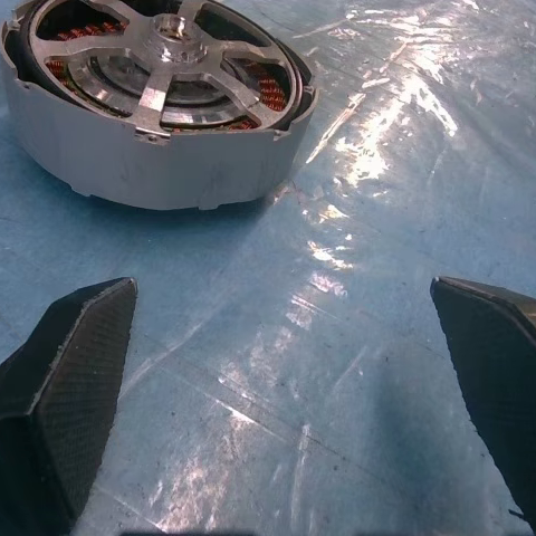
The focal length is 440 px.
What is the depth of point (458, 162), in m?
0.19
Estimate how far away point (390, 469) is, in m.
0.10
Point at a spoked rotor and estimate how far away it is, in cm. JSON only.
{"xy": [164, 63], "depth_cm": 12.2}
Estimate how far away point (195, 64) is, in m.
0.12
